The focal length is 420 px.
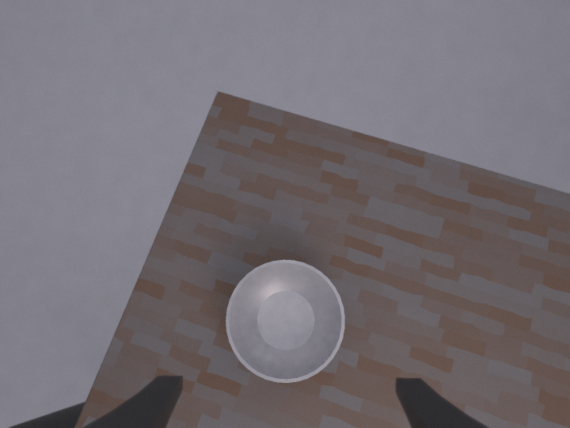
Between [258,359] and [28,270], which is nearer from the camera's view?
[258,359]

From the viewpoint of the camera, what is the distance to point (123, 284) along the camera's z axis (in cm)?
118.0

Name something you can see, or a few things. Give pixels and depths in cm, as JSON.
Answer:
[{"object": "bowl", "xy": [285, 321], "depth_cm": 40.6}]

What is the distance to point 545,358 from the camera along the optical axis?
396mm

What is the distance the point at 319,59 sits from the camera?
1.369 metres

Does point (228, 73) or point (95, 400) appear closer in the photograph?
point (95, 400)

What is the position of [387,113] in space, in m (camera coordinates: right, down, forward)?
(0.322, -0.315, 1.311)

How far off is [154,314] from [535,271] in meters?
0.383

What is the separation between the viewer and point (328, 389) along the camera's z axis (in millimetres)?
392

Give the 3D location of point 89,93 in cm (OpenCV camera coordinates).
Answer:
(-63.3, -38.8, 134.8)

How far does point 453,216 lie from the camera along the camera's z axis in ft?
1.429

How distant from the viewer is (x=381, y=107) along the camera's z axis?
131.8cm

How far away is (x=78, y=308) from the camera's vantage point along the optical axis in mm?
1163

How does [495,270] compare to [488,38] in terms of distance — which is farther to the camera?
[488,38]

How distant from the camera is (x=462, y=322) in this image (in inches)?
16.01

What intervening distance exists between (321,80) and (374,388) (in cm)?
112.7

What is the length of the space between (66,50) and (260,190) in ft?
4.234

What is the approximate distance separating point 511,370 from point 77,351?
109.6cm
